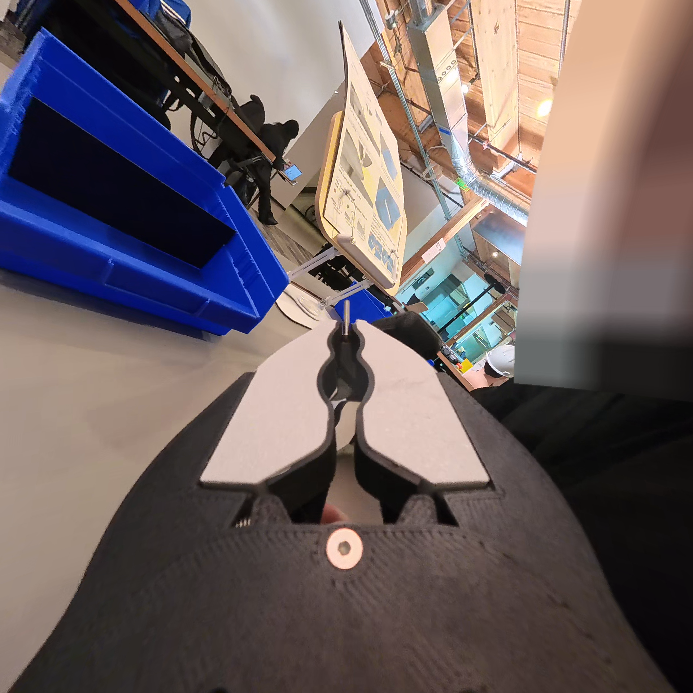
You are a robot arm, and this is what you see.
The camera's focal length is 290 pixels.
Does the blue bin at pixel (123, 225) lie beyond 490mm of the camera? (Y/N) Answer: N
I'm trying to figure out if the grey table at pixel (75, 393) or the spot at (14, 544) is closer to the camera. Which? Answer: The spot at (14, 544) is closer to the camera.
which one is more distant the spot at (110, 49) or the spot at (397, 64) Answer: The spot at (397, 64) is deeper.
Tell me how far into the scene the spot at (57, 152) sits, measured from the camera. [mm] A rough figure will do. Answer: 260mm, roughly.
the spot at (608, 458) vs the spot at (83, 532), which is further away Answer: The spot at (608, 458), by depth.
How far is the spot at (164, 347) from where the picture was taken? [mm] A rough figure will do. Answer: Roughly 257mm.
